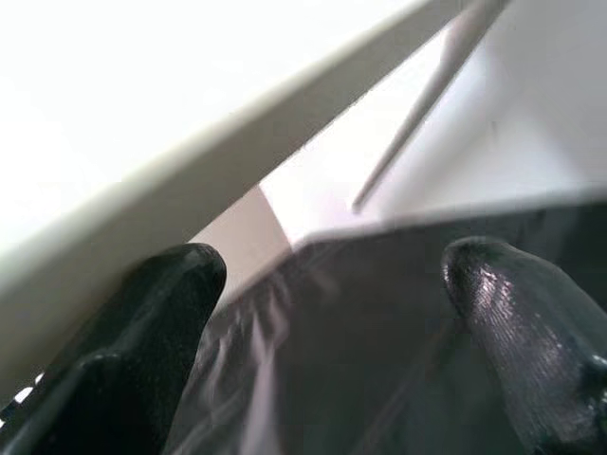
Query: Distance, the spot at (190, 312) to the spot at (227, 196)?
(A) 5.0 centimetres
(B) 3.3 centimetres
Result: B
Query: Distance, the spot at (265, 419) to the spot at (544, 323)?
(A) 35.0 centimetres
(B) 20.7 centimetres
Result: A
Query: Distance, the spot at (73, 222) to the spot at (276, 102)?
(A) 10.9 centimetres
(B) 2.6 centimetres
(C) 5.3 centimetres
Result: C
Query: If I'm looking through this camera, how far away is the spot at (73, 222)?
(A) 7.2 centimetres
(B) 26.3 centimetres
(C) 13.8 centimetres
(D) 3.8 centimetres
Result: A
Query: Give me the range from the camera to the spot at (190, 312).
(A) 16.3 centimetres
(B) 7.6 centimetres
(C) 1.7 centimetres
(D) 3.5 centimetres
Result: B
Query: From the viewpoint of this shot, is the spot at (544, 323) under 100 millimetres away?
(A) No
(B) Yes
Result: B
